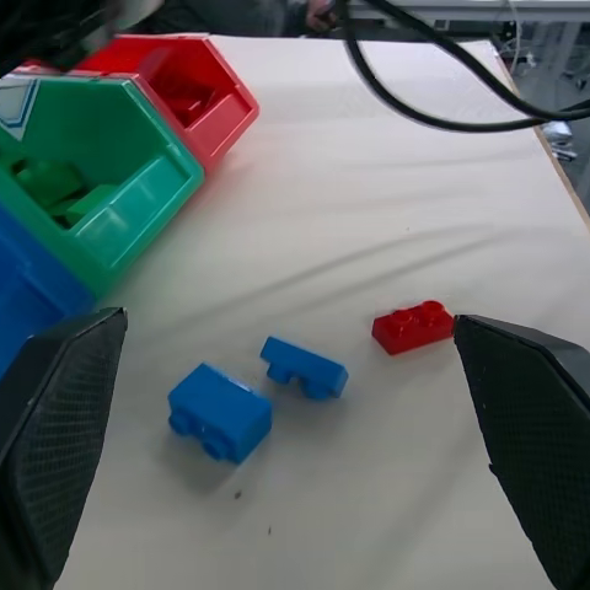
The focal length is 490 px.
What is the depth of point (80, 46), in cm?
14.0
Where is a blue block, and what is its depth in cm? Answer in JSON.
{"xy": [214, 408], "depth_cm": 16.4}
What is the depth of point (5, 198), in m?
0.169
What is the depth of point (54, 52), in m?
0.136
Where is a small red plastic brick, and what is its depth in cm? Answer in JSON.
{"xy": [402, 331], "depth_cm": 20.0}
